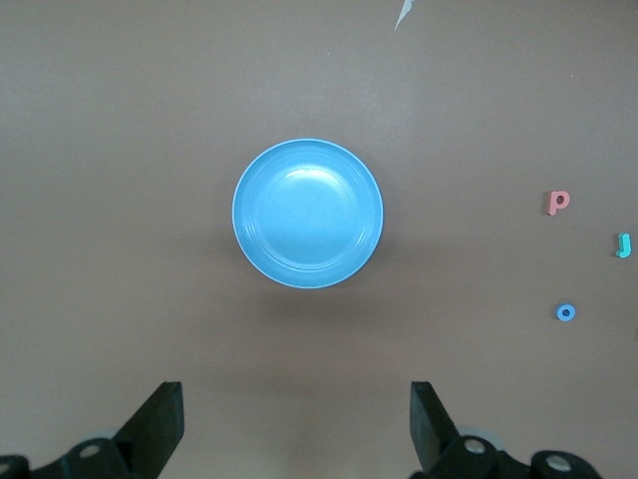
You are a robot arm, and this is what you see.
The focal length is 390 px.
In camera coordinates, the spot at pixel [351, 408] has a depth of 585 millimetres.
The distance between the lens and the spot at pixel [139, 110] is 507 millimetres.
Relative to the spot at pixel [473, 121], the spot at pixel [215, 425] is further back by 98 millimetres.
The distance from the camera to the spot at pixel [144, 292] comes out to 557 millimetres.
